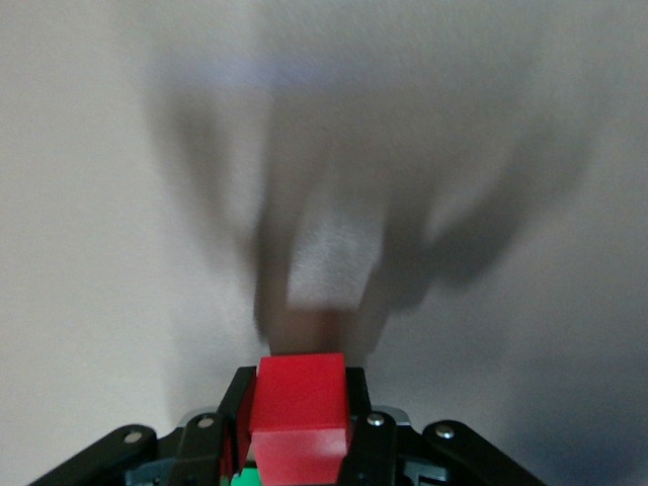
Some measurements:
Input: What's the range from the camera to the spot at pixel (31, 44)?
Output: 11.2 cm
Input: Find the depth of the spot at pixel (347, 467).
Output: 8.9 cm
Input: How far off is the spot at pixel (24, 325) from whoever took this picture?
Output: 16.7 cm
